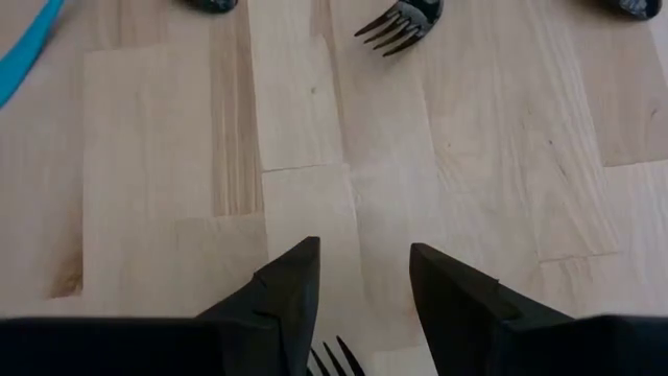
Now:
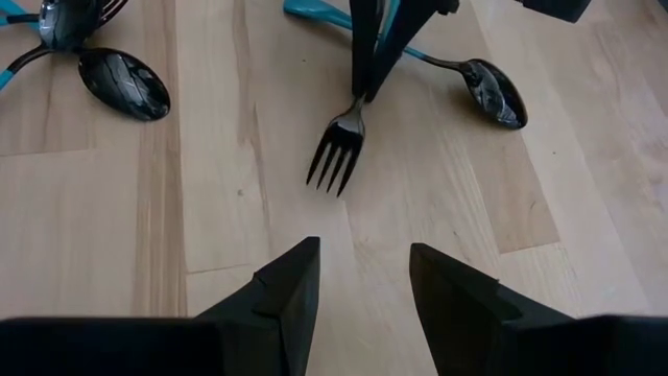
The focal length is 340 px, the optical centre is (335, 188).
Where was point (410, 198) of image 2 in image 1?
[501, 101]
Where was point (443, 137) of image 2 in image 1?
[545, 30]
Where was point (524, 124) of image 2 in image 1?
[655, 13]
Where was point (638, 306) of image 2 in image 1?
out of view
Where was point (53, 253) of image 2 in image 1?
[138, 146]
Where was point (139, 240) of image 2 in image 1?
[215, 137]
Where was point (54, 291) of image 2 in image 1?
[143, 182]
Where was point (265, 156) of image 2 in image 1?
[339, 51]
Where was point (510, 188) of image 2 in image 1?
[626, 92]
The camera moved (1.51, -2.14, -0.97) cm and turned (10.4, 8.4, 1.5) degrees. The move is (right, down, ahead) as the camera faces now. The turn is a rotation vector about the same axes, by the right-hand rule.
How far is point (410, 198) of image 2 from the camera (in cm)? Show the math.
Match in image 1: (501, 101)
Lens distortion: small
With the camera's turn undone = (501, 101) rotated by (-10.4, -8.4, -1.5) degrees = (438, 164)
Disparity in y = 164 - 198 = -34 px
Pixels from centre = 164 - 188 = -24 px
Depth = (focal length * move down - pixels from centre * move ahead) / disparity = (340 * (-2.14) - (-24) * (-0.97)) / (-34) = (-727.6 - 23.28) / (-34) = -750.88 / (-34) = 22.1 cm
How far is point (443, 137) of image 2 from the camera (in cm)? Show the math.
Match in image 1: (545, 30)
Lens distortion: small
With the camera's turn undone = (545, 30) rotated by (-10.4, -8.4, -1.5) degrees = (468, 104)
Disparity in y = 104 - 137 = -33 px
Pixels from centre = 104 - 188 = -84 px
Depth = (focal length * move down - pixels from centre * move ahead) / disparity = (340 * (-2.14) - (-84) * (-0.97)) / (-33) = (-727.6 - 81.48) / (-33) = -809.08 / (-33) = 24.5 cm
